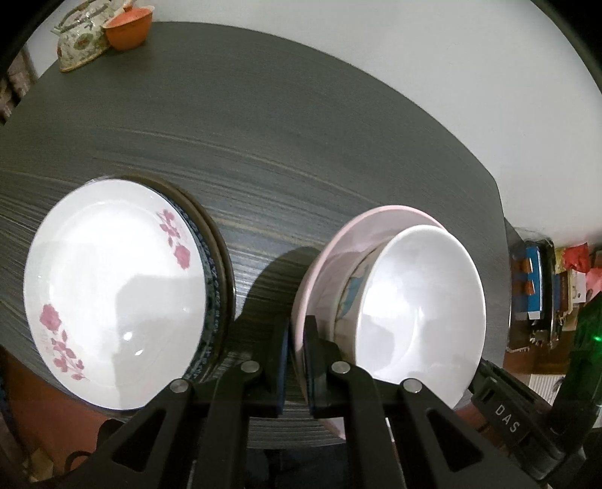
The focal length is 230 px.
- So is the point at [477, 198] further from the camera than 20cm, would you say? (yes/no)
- yes
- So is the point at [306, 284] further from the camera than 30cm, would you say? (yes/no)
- no
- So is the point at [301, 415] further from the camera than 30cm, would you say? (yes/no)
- no
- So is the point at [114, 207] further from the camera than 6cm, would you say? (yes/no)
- yes
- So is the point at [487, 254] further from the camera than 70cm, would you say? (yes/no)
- no
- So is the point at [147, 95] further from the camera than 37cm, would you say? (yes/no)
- no
